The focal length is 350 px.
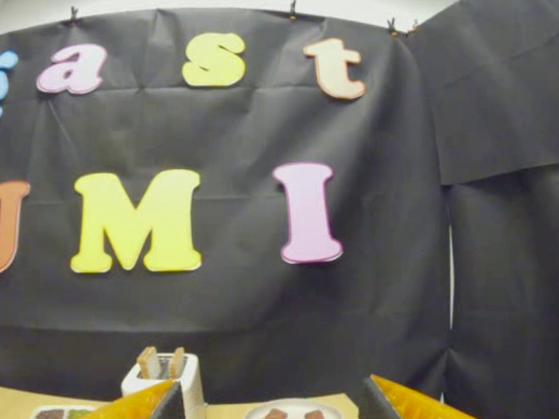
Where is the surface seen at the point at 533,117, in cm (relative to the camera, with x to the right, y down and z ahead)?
(69.5, -31.3, 73.3)

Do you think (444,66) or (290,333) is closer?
(290,333)

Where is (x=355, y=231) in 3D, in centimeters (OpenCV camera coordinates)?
(21.6, 6.6, 95.9)

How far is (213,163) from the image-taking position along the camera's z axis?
3.172 feet

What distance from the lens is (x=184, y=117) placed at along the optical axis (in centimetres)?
97.7

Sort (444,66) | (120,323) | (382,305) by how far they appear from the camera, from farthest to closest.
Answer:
(444,66) → (382,305) → (120,323)

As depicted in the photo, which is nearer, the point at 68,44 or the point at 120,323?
the point at 120,323

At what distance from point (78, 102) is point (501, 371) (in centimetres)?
154.0

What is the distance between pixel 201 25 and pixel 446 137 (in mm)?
957

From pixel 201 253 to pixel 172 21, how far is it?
96.3cm

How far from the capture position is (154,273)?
2.788 feet

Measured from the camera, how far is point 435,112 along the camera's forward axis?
108.8 centimetres

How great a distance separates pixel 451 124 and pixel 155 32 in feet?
3.505

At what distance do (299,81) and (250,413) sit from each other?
1.078m

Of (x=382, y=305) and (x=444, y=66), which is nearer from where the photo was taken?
(x=382, y=305)

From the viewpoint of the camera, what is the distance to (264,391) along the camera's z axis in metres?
0.803

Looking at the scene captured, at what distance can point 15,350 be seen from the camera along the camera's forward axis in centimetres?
67.6

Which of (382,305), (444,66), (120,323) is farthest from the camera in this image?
(444,66)

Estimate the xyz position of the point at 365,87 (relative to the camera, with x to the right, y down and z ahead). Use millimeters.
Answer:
(296, -483, 1107)

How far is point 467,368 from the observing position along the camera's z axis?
2.693 ft

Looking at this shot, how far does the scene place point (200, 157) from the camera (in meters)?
0.965

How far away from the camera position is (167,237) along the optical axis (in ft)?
2.894

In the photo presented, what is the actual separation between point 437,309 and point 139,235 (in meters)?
0.898
